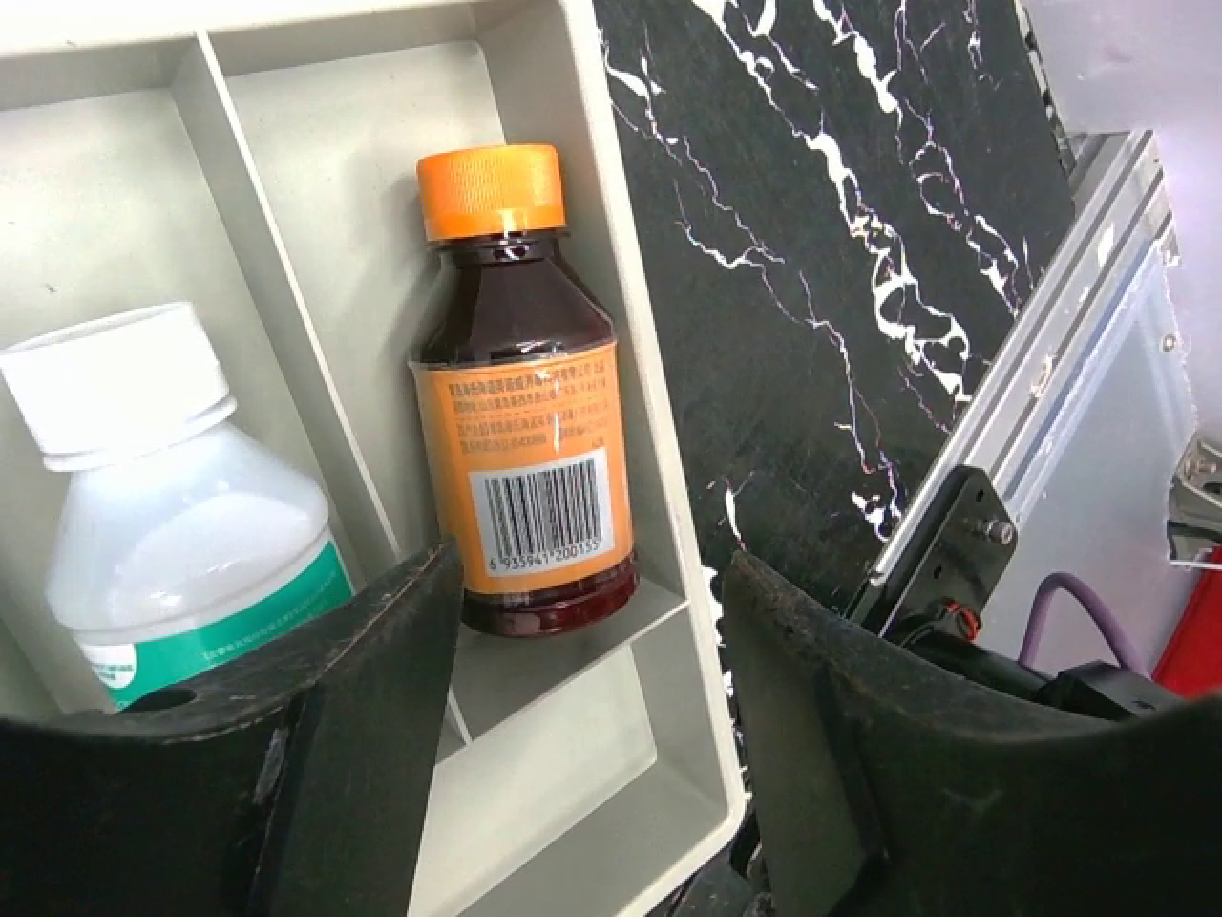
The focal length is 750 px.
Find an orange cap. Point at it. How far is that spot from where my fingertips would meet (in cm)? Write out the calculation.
Where the fingertips would meet: at (588, 559), depth ~ 14.9 cm
Orange cap: at (493, 193), depth ~ 14.0 cm
Forward = object depth - fingertip depth = 14.0 - 14.9 = -0.9 cm
Right of the fingertips ~ -1.8 cm
Down from the fingertips ~ -6.9 cm
Straight-line distance = sqrt(forward**2 + right**2 + down**2) = sqrt((-0.9)**2 + (-1.8)**2 + (-6.9)**2) = 7.2 cm
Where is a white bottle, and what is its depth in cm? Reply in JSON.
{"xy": [163, 507], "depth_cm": 11.5}
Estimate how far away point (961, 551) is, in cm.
33.1
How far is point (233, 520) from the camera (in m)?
0.120
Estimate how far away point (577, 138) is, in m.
0.153
